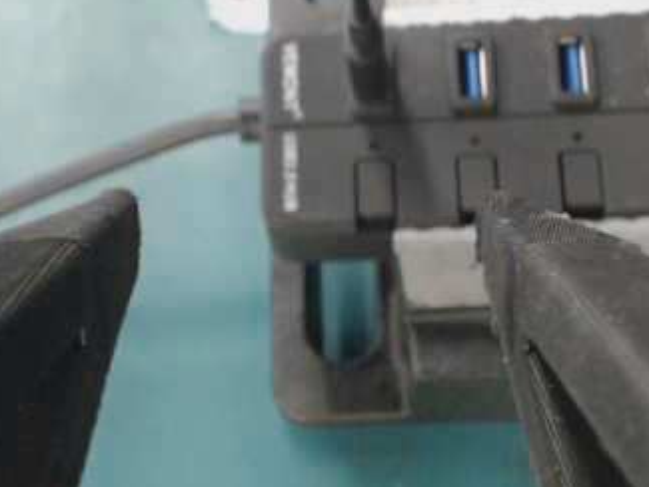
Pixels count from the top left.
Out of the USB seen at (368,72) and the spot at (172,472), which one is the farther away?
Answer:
spot at (172,472)
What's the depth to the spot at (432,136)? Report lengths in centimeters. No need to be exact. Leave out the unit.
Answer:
26
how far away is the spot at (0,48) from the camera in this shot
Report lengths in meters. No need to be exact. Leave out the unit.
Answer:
0.34
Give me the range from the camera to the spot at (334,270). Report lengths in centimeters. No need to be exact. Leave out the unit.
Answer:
32
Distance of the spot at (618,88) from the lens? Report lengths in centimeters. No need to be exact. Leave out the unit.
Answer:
27
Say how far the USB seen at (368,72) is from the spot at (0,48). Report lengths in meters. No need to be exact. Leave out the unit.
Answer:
0.13
